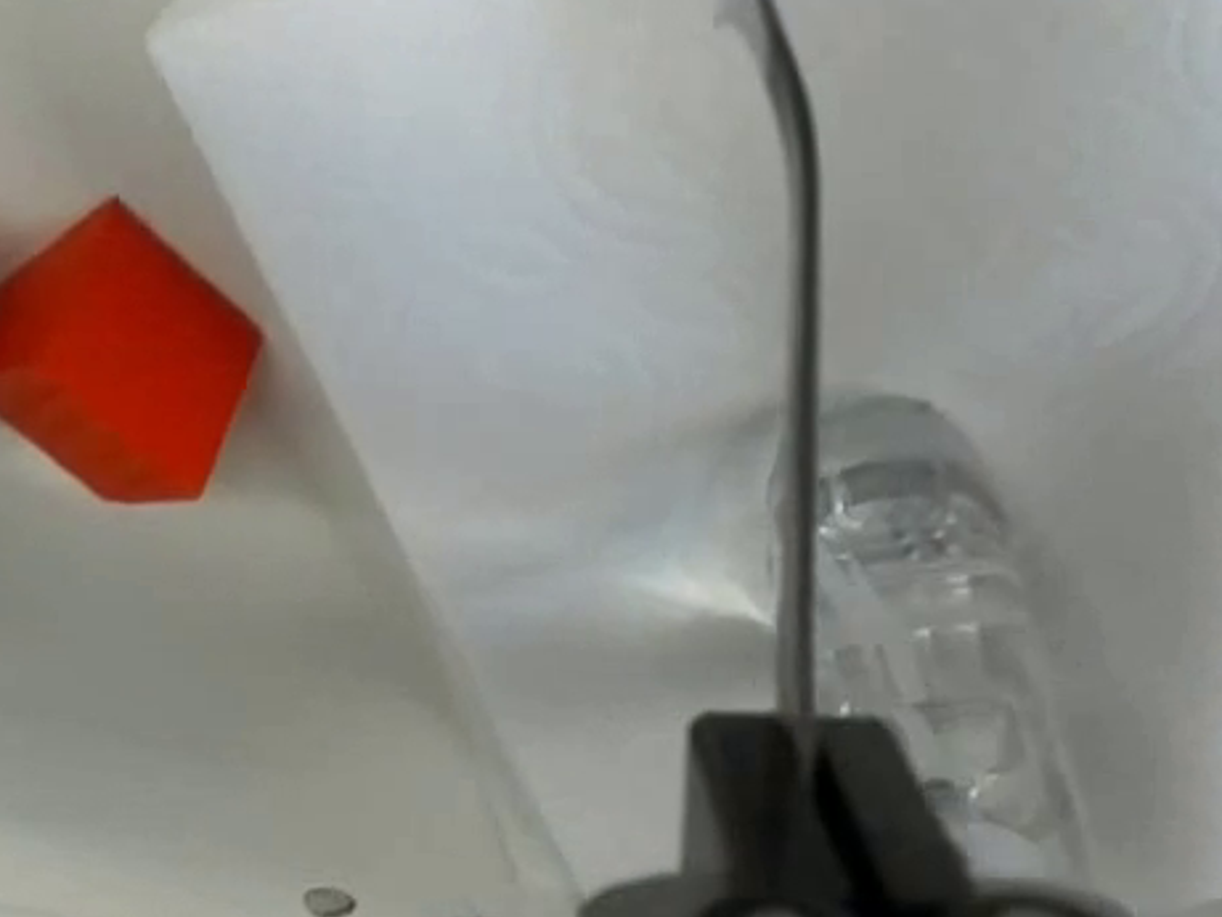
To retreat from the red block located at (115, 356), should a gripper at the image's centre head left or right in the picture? right
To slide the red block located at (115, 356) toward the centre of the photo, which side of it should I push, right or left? left
